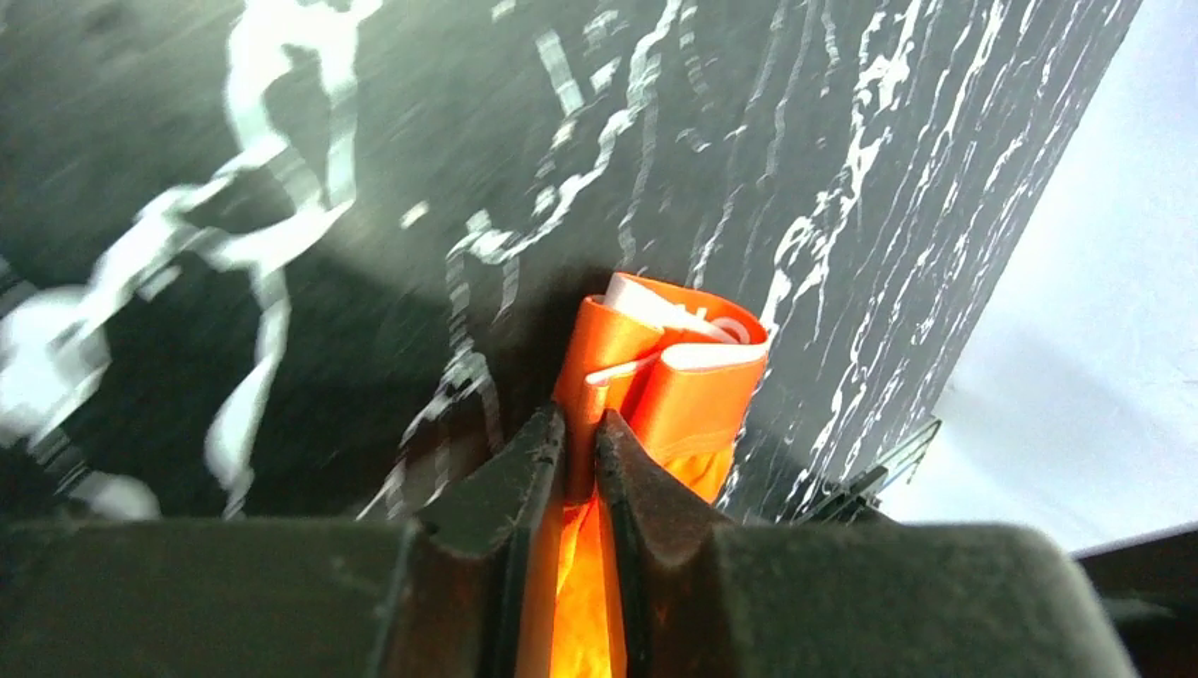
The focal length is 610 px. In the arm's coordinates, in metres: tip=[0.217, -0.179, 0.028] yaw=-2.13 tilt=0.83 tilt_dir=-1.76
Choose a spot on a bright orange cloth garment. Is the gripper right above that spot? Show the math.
Bright orange cloth garment: pixel (667, 352)
Going straight down, the gripper lands at: (535, 388)
Error right in the picture ≈ 0.021 m
Error up in the picture ≈ 0.014 m
Picture right, in the arm's axes = (cos(yaw), sin(yaw)) = (cos(-2.13), sin(-2.13)) = (-0.531, -0.848)
Picture up, in the arm's axes = (-sin(yaw), cos(yaw)) = (0.848, -0.531)
Move = error right × picture right + error up × picture up = 0.021 × (-0.531, -0.848) + 0.014 × (0.848, -0.531) = (0.001, -0.025) m
Target = tip + move = (0.217, -0.179) + (0.001, -0.025) = (0.218, -0.204) m
Length of the move = √(0.001² + (-0.025)²) = 0.025 m
Lined up (within 0.02 m)? 0.025 ≥ 0.02, so no
